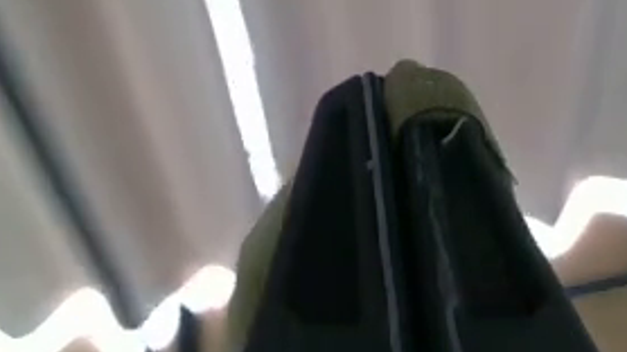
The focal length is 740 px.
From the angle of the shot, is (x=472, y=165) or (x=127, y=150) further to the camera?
(x=127, y=150)

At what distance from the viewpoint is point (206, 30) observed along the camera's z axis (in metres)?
0.74

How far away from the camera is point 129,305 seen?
2.613ft

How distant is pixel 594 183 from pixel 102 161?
27.34 inches

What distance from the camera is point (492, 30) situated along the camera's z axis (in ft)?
2.73

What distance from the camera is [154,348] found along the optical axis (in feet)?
2.86

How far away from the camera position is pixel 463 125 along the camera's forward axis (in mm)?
110

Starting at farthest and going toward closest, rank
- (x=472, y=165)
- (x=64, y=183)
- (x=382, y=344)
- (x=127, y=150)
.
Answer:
1. (x=127, y=150)
2. (x=64, y=183)
3. (x=472, y=165)
4. (x=382, y=344)

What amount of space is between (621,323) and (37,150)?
80.9cm

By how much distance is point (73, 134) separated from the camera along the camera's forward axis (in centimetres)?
83.9

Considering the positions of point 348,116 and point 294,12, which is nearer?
point 348,116

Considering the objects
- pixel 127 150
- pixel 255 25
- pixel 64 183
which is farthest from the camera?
pixel 127 150

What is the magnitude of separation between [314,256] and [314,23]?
708 mm

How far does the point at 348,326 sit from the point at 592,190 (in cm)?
109.0

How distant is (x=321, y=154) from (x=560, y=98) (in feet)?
2.81

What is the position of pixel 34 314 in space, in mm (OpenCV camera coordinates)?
(-413, 203, 1114)

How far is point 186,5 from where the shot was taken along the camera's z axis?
0.72 m

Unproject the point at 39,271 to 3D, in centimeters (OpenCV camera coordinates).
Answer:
(-38.7, 13.3, 105.6)

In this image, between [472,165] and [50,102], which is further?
[50,102]

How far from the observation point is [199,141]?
0.88 m

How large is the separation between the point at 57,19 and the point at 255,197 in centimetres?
33.5

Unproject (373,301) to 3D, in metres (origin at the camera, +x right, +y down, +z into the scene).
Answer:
(0.007, 0.014, 0.085)

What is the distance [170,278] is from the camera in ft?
3.65
